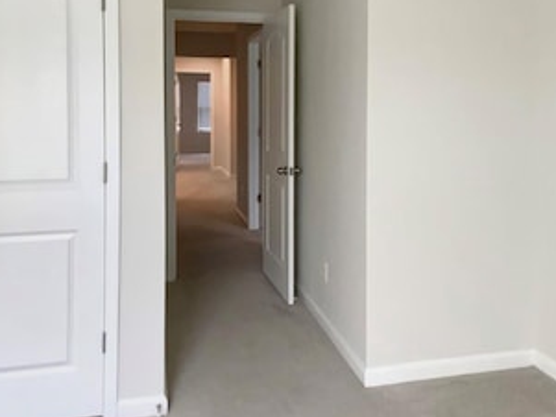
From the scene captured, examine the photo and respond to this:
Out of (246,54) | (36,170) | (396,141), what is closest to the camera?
(36,170)

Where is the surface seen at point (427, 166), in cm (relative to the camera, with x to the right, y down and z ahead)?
(77, -21, 342)

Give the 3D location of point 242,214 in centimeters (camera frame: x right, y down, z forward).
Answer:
(-46, 10, 868)

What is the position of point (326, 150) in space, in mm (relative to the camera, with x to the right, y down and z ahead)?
(293, -348, 4061)

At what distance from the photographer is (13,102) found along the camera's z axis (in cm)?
279

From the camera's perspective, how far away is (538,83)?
11.6 feet

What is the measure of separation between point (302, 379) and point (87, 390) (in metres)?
1.13

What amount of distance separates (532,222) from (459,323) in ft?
2.26

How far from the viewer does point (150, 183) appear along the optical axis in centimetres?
295

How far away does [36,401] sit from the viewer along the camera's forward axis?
2.86m

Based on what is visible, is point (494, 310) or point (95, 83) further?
point (494, 310)

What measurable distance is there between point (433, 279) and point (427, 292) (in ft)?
0.24

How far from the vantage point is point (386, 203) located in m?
3.37

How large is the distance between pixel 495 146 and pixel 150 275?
193 centimetres

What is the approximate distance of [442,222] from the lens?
3468 millimetres

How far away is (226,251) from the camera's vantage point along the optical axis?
6774mm

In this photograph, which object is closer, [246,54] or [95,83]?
[95,83]

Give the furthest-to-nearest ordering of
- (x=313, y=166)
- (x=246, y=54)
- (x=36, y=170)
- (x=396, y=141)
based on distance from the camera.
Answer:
1. (x=246, y=54)
2. (x=313, y=166)
3. (x=396, y=141)
4. (x=36, y=170)

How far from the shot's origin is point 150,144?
2.94 metres

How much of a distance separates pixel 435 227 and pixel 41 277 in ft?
6.44

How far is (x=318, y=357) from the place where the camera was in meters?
3.78

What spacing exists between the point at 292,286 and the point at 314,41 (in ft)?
5.57
